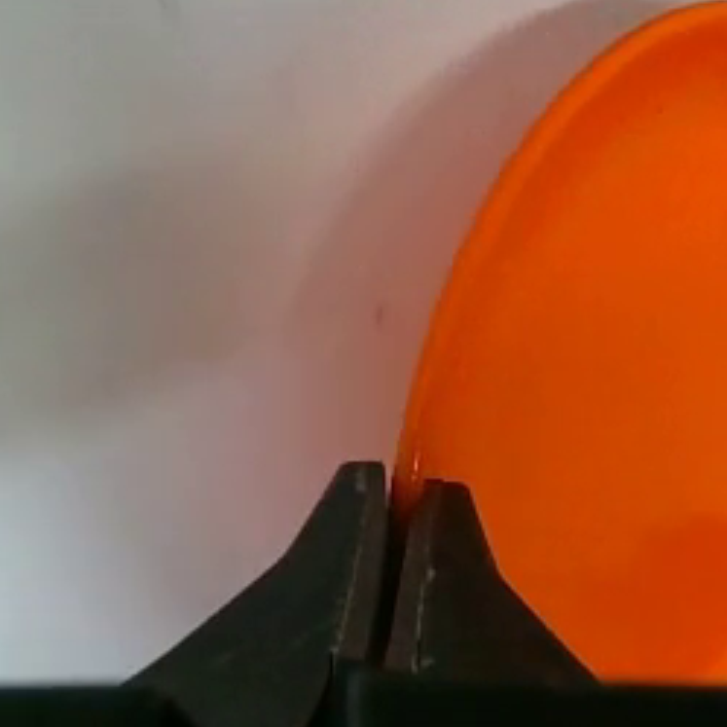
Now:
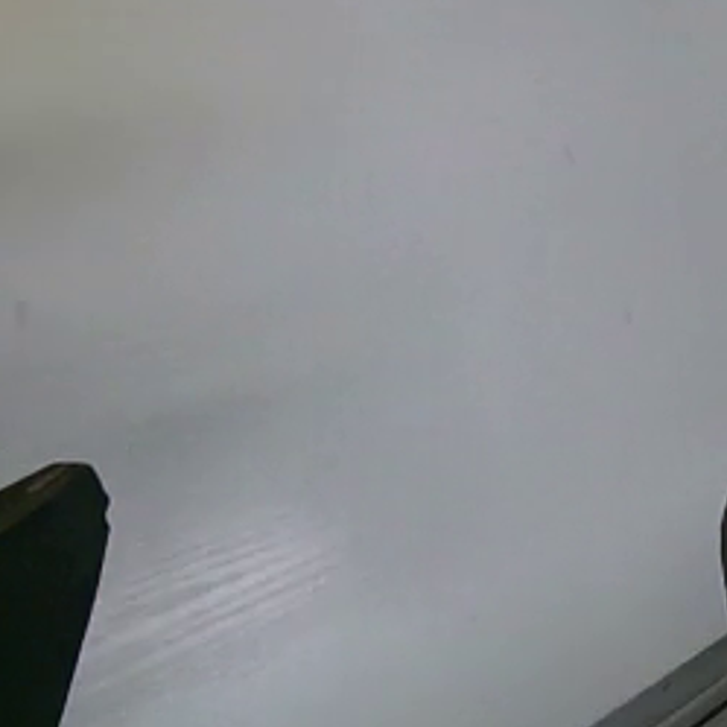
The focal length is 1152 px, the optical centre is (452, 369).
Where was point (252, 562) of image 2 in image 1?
out of view
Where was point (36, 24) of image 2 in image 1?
out of view
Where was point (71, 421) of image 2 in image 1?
out of view
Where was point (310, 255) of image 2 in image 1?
out of view
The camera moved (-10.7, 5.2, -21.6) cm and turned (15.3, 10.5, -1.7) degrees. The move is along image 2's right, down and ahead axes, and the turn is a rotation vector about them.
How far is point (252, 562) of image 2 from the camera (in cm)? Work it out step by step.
In image 1: out of view, so can't triangulate
Estimated depth ~ 30.0 cm
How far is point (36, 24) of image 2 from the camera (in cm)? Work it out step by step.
In image 1: out of view, so can't triangulate
Estimated depth ~ 25.2 cm
